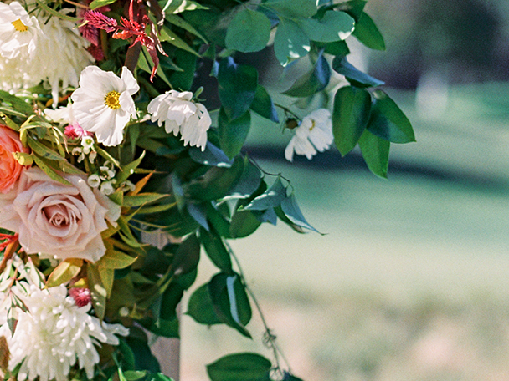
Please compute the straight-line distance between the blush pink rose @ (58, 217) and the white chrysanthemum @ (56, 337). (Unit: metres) approx. 0.093 meters
